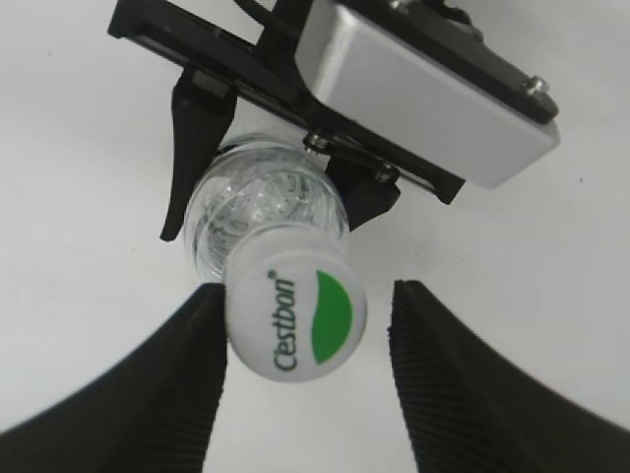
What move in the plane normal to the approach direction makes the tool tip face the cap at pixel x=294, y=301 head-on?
0.4 cm to the left / 1.5 cm up.
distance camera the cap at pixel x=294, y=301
10.2 cm.
